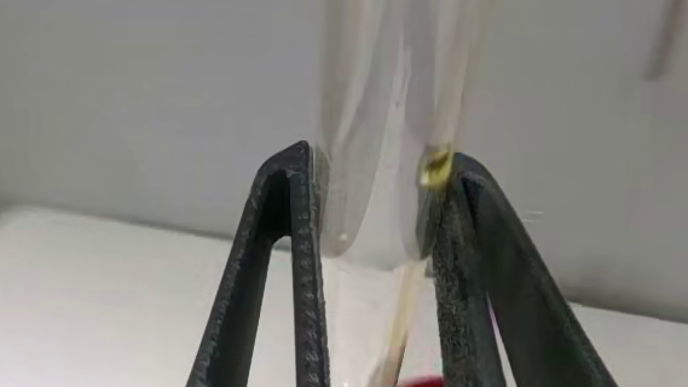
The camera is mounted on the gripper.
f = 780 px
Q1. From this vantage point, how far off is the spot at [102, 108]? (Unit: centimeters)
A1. Roughly 46.5 cm from the viewpoint.

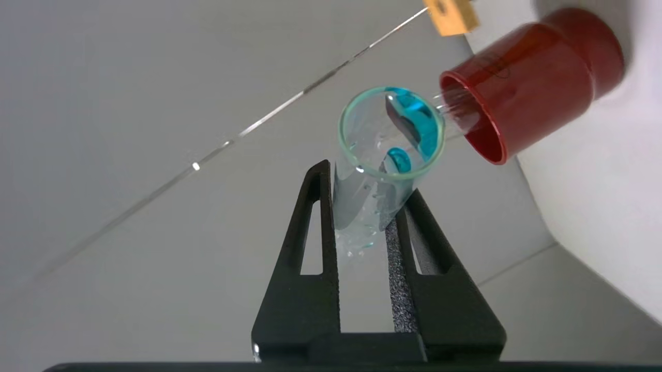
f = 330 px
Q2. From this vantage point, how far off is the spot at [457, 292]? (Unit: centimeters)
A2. Roughly 7.6 cm from the viewpoint.

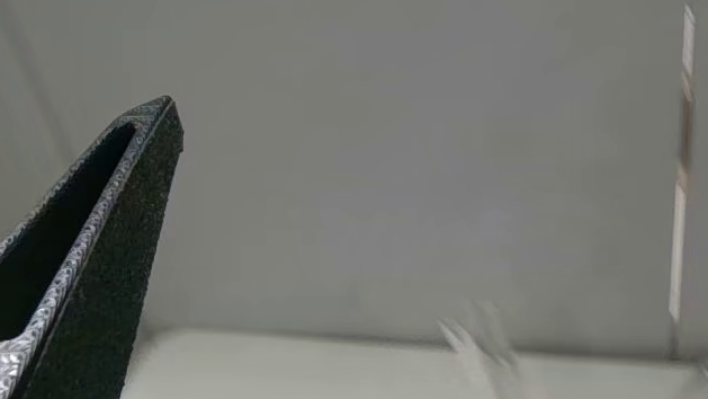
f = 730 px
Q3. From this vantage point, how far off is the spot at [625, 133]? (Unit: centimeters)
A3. Roughly 40.2 cm from the viewpoint.

